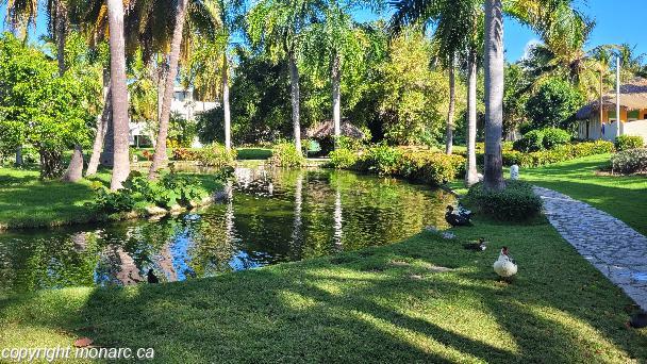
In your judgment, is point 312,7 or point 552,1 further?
point 312,7

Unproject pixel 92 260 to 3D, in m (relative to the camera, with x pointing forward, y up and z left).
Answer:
(12.28, -1.74, 5.16)

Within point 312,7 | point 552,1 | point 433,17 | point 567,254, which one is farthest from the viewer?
point 312,7

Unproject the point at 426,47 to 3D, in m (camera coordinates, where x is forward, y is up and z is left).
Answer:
(45.31, 11.07, -8.44)

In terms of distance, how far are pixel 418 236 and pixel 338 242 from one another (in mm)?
2324

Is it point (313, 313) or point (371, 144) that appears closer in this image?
point (313, 313)

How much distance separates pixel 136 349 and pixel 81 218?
38.9 feet

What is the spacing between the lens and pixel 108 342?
621cm

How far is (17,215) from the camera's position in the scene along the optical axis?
15859 millimetres

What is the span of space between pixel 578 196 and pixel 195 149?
34.4m

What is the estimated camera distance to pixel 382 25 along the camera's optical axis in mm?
46688

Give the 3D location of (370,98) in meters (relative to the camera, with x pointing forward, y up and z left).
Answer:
(48.03, 7.28, -4.13)

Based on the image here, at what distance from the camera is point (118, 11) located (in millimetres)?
19578

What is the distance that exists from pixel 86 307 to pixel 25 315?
0.75 m

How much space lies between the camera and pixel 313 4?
136 ft

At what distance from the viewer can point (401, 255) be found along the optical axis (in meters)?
11.0

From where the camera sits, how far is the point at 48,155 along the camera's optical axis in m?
23.8

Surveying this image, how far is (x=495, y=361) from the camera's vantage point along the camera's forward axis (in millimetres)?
5895

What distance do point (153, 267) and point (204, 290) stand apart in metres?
3.76

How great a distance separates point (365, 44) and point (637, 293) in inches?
1436

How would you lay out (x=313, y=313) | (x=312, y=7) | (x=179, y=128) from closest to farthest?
(x=313, y=313) < (x=312, y=7) < (x=179, y=128)

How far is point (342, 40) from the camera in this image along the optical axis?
40.8 meters

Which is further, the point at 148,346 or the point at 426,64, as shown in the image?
the point at 426,64
